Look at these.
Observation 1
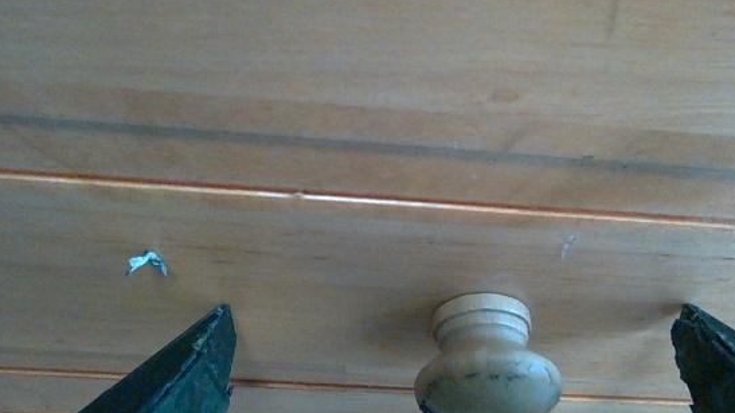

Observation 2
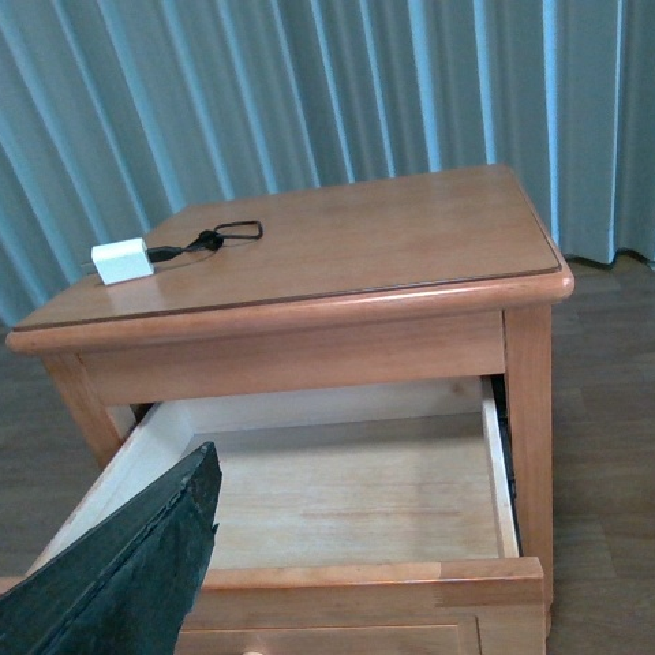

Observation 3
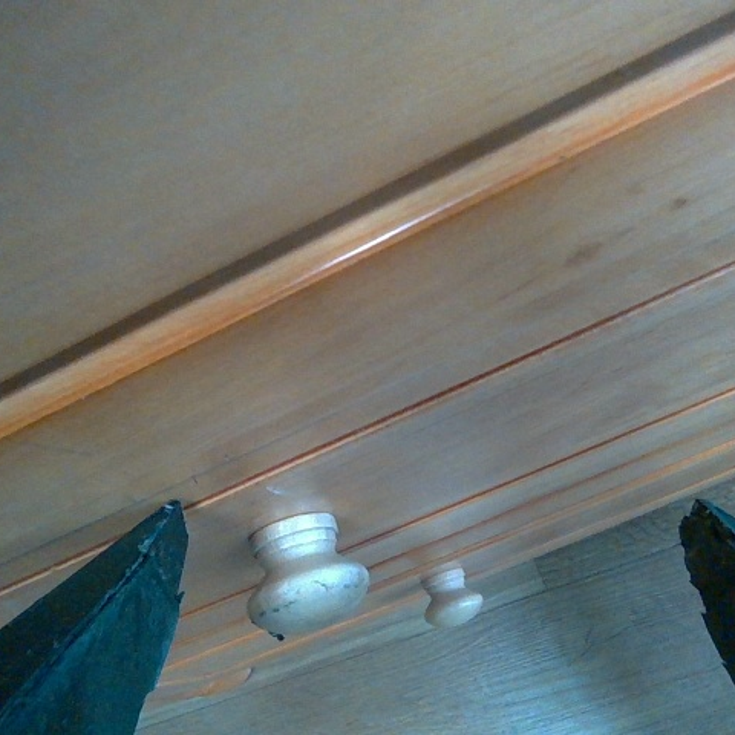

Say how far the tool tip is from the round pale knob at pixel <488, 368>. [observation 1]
18 millimeters.
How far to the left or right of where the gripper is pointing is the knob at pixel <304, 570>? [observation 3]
Left: 20 millimeters.
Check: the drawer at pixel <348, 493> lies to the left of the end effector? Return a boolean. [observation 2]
True
